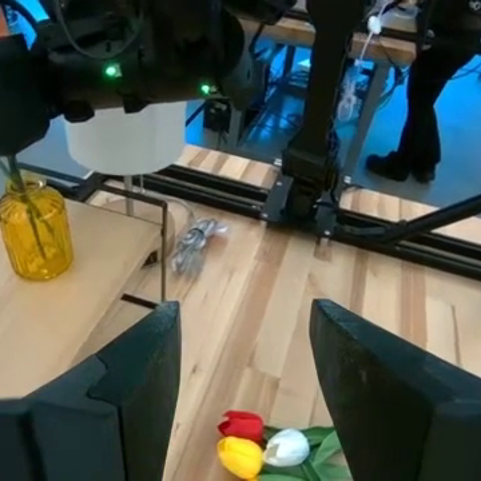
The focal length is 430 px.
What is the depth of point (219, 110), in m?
2.680
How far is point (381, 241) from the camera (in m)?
0.726
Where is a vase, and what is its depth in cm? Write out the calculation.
Pixel: (31, 206)
Edges: (23, 182), (49, 278)
Size in the image = sqrt((49 - 23)**2 + (278 - 182)**2) = 99 px
Actual size ~ 9.6 cm
Depth = focal length * actual size / size in the image = 430 * 9.6 / 99 = 41.7 cm
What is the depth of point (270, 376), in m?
0.535
